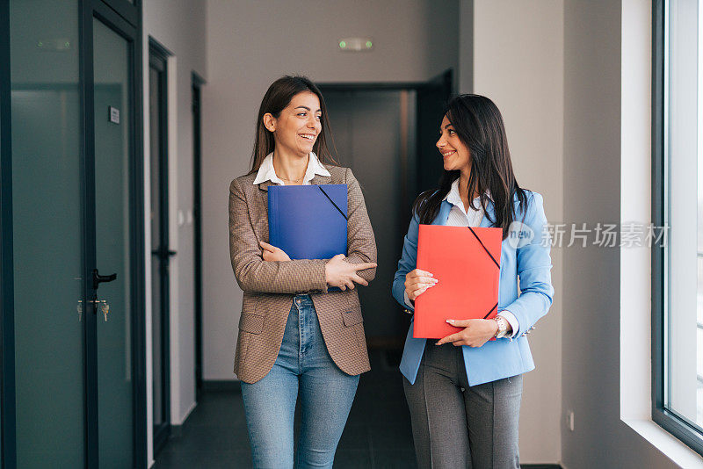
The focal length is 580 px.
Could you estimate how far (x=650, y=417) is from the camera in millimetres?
2209

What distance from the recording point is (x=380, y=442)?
3391 millimetres

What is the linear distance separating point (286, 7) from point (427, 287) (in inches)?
139

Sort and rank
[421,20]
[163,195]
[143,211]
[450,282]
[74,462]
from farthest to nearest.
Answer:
[421,20] > [163,195] > [143,211] > [74,462] > [450,282]

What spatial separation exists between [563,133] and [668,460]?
156 centimetres

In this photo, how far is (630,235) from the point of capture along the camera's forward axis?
7.26 ft

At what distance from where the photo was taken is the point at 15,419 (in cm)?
170

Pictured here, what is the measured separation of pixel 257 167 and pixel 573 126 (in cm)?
165

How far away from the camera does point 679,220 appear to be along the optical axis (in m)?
2.04

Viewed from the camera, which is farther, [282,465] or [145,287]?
[145,287]

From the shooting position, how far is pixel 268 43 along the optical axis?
14.5ft

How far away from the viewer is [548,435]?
2.91m

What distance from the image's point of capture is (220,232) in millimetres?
4445

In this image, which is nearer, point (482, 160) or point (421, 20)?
point (482, 160)

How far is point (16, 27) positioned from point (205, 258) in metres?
2.86

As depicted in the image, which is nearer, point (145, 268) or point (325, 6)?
point (145, 268)

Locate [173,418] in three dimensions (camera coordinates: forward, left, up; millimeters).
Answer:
(3551, 1089, -1127)

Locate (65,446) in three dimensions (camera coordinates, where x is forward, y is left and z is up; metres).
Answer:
(2.08, 1.03, -0.76)

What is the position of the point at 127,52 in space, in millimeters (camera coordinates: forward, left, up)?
(2742, 1057, 862)

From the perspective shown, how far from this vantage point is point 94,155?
2314 millimetres

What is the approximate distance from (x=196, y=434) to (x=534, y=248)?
8.87ft

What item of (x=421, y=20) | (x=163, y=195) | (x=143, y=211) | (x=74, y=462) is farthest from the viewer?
(x=421, y=20)

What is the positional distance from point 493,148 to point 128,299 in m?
1.93
